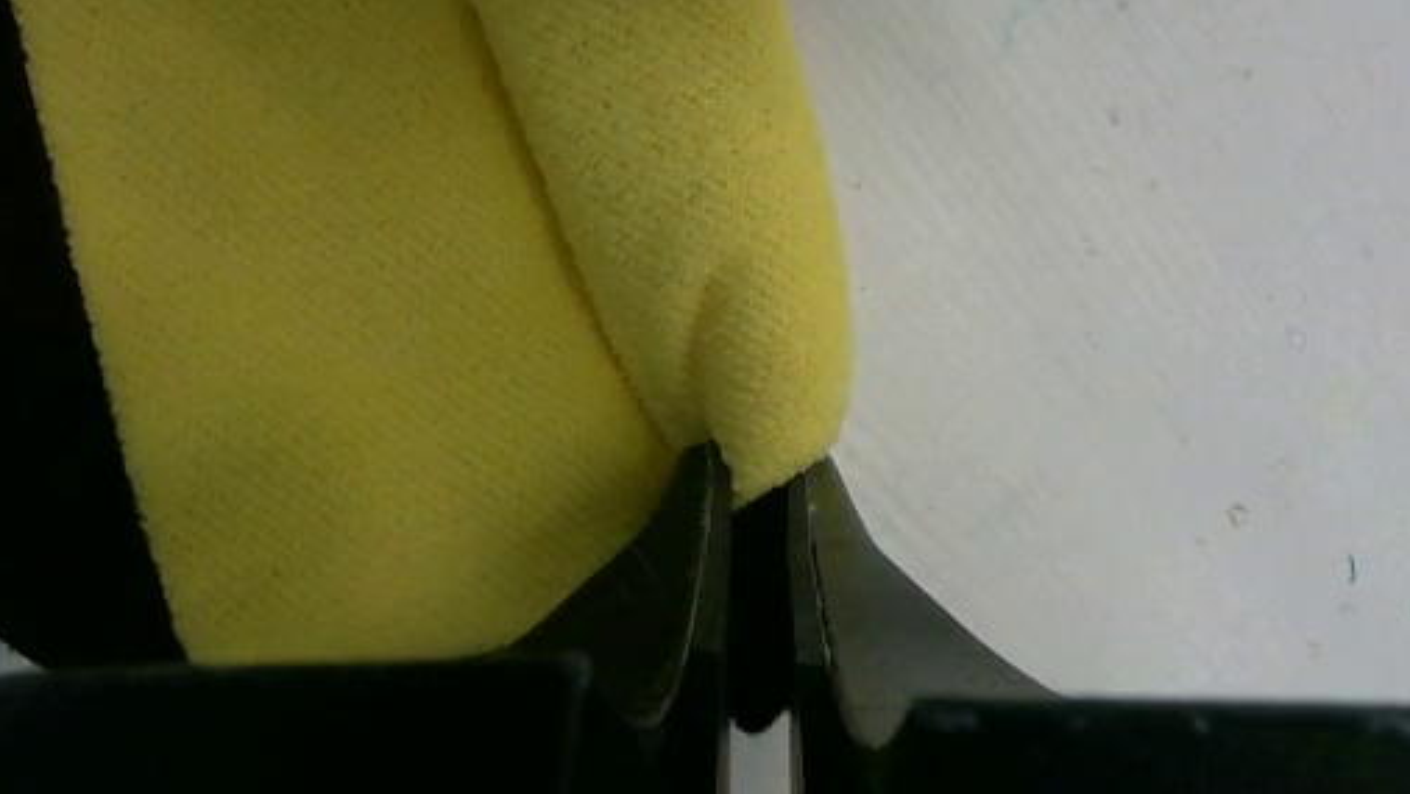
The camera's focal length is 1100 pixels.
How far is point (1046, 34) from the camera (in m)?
0.187
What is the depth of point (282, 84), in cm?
13.1
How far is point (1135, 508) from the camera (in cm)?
19.2
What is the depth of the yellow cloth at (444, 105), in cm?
13.0
